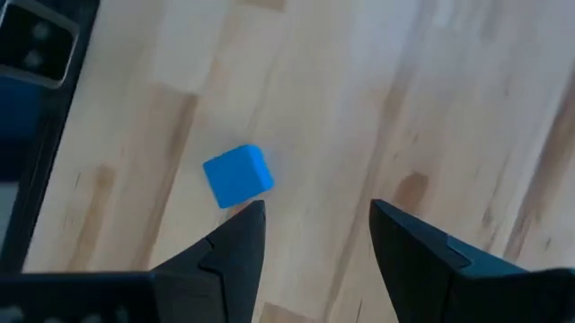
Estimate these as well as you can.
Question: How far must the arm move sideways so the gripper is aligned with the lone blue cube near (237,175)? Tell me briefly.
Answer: Roughly 0.042 m left for the lone blue cube near (237,175).

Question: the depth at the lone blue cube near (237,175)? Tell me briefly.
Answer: The depth is 0.168 m.

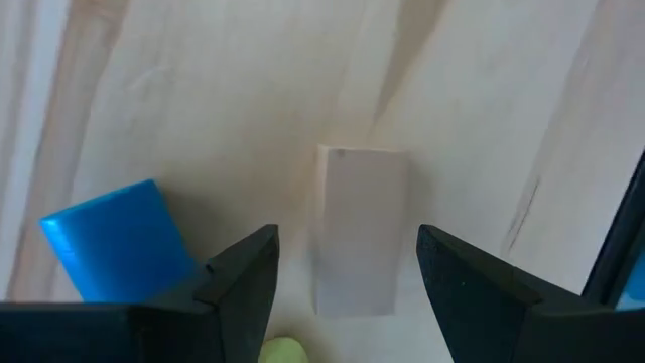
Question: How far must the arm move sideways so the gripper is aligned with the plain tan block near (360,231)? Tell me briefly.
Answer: Roughly 0.003 m right for the plain tan block near (360,231).

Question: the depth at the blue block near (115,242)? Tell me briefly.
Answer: The depth is 0.094 m.

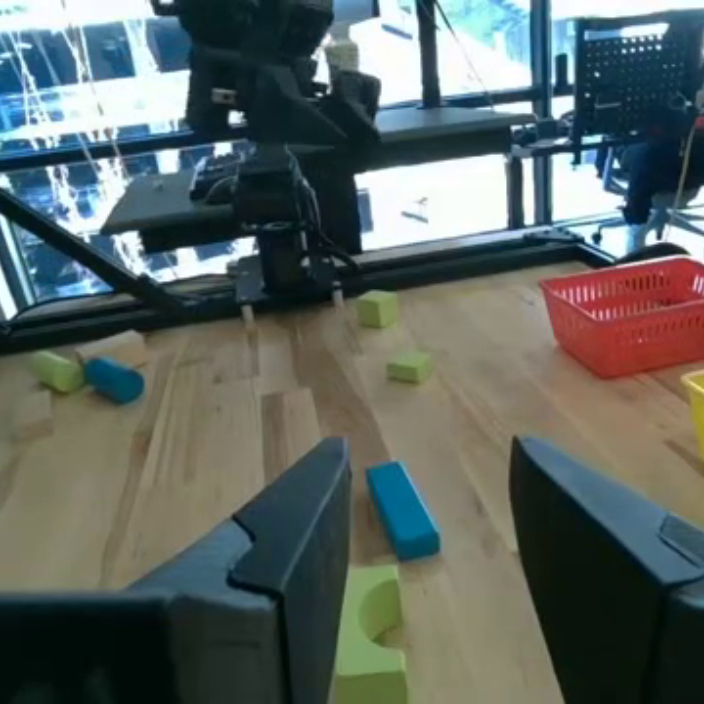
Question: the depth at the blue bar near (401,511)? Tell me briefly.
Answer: The depth is 0.361 m.

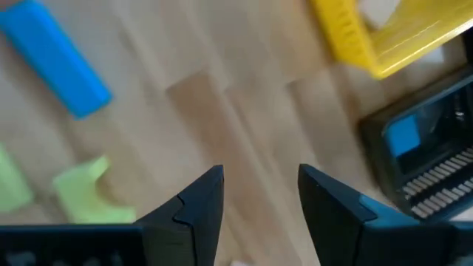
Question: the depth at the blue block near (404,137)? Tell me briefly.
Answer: The depth is 0.246 m.

